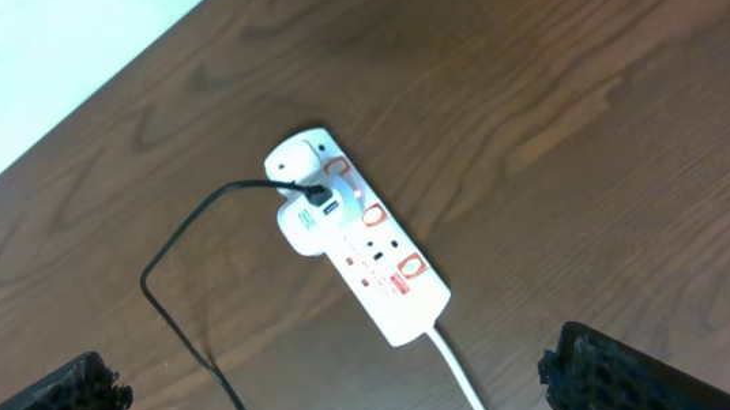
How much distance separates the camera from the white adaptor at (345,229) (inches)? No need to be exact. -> It's 15 inches away.
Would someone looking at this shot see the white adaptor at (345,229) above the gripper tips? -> Yes.
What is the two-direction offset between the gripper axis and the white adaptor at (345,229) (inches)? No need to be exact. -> Move 1 inch right and 4 inches down.
